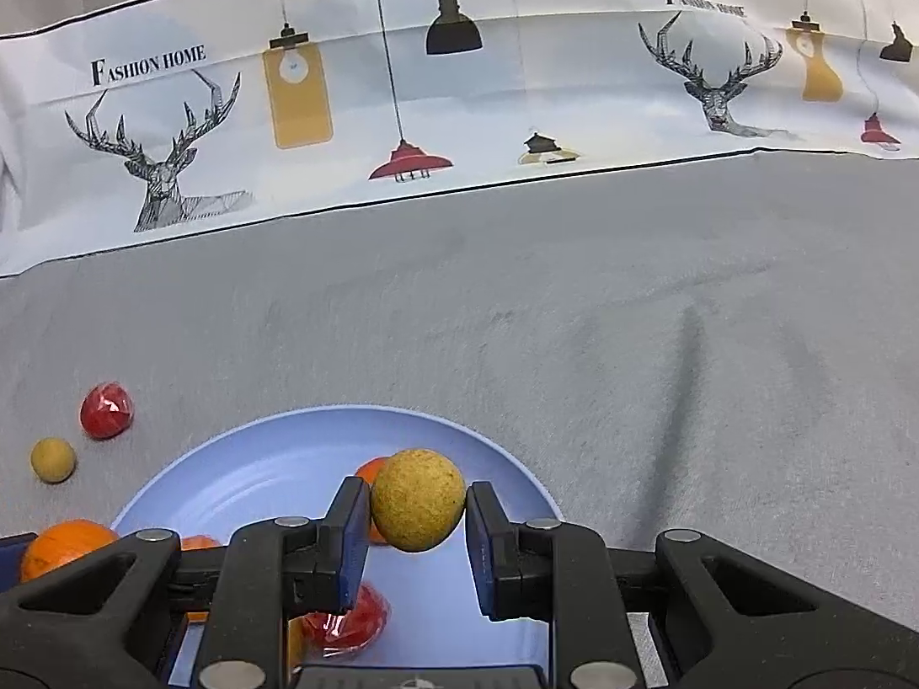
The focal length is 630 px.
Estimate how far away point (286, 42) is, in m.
0.587
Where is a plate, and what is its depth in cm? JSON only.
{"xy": [282, 465], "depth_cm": 29.7}
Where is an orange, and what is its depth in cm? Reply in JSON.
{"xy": [67, 541], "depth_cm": 15.3}
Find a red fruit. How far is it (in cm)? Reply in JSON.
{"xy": [109, 412], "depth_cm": 33.1}
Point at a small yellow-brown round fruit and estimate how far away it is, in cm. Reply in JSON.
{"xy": [418, 488], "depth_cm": 13.7}
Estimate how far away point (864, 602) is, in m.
0.201
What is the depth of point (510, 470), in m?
0.265
